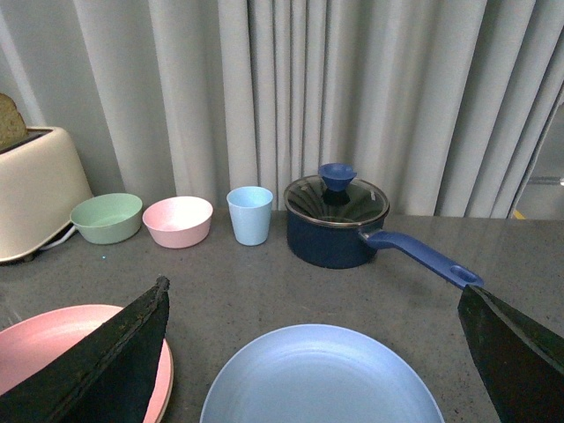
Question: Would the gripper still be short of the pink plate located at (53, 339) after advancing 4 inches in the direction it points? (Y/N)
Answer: Y

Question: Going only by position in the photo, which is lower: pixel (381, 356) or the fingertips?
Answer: Pixel (381, 356) is lower in the photo.

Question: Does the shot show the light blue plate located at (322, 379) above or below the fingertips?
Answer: The light blue plate located at (322, 379) appears below the fingertips in the shot.

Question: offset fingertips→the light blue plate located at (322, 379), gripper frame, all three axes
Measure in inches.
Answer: 1.4 inches to the right, 10.7 inches down and 6.4 inches forward to get there.

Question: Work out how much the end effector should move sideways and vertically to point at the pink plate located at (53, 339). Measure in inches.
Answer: Just 11.0 inches to the left and 10.3 inches down.

